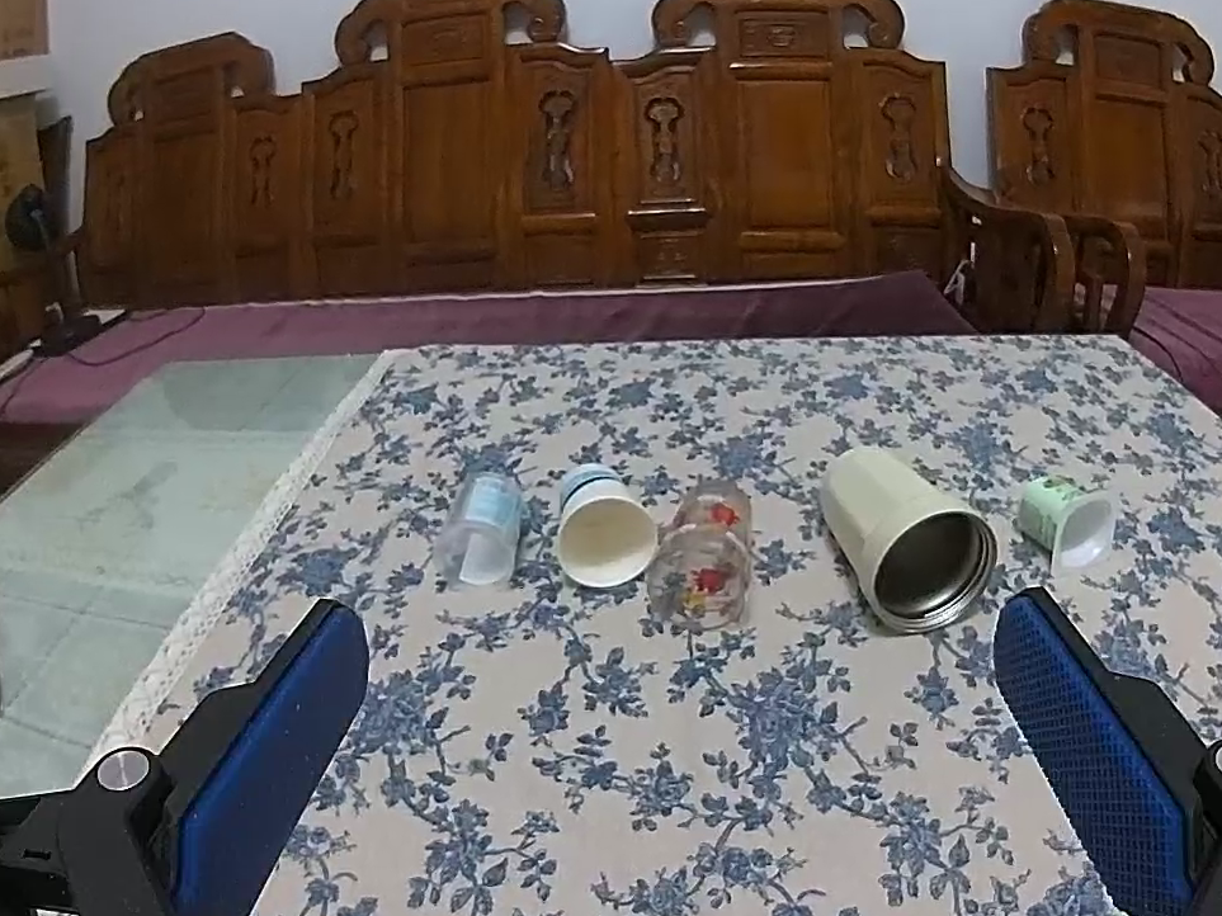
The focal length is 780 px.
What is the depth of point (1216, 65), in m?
1.469
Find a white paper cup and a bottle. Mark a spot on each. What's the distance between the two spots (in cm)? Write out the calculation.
White paper cup: pixel (604, 541), depth ≈ 53.2 cm
Bottle: pixel (484, 529), depth ≈ 52.2 cm
Offset in the image plane ≈ 8.4 cm
Depth offset = 53.2 - 52.2 = 1.0 cm
Straight-line distance = √(offset in the image plane² + depth offset²) = √(8.4² + 1.0²) = 8.5 cm
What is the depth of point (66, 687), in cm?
40.3
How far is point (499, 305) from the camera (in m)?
1.486
